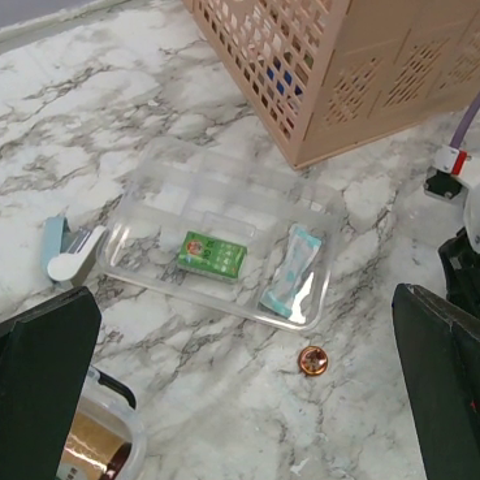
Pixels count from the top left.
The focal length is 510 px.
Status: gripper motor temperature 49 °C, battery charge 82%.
### Measure the green box at 210,255 for me, longest side. Roughly is fine. Write numbers in words.
six centimetres

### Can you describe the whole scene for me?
A clear plastic tray sits on a white and grey marble-patterned surface, holding a small green box and a white and teal packet. A tan plastic basket with holes stands behind it, and a small shiny copper-coloured round object lies in front. Two dark gripper fingers come in from the left and right edges.

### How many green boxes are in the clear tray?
One

### how wide the green box at 210,255 is? Roughly is fine. Write numbers in words.
four centimetres

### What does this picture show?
It shows a robot gripper's view of a marble-patterned surface with a clear tray of small items, a tan basket and a few other objects around it.

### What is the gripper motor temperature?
49 °C

